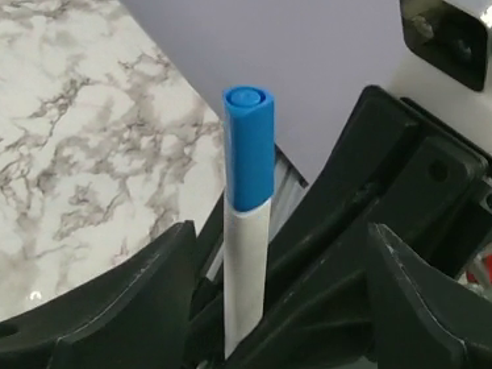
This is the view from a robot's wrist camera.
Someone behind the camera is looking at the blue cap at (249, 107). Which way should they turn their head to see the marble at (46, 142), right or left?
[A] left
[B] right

[A]

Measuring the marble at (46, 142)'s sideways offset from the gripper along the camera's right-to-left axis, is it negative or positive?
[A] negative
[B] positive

[B]

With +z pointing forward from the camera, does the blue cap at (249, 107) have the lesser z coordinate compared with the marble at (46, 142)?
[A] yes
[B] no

[A]

